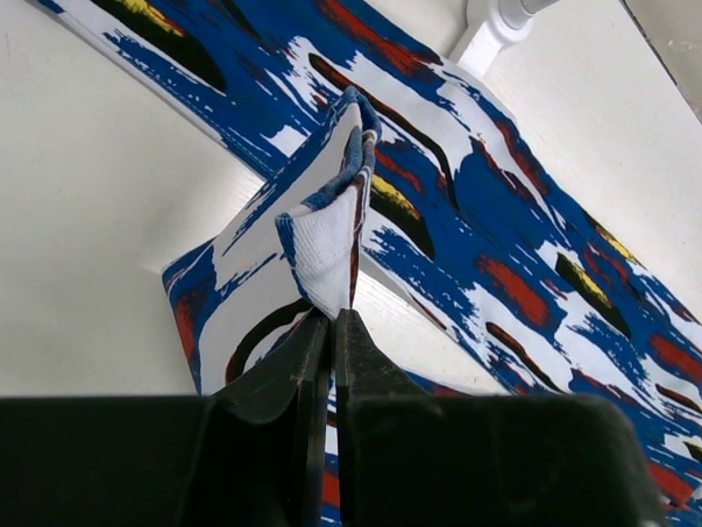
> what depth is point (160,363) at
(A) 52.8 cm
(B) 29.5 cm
(B)
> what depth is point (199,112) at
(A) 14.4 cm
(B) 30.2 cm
(B)
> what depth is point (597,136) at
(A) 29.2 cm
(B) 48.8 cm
(B)
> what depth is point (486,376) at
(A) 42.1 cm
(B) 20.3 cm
(A)
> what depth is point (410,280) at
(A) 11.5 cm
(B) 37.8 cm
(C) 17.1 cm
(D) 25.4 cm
(B)
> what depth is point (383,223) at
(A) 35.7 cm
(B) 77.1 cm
(A)
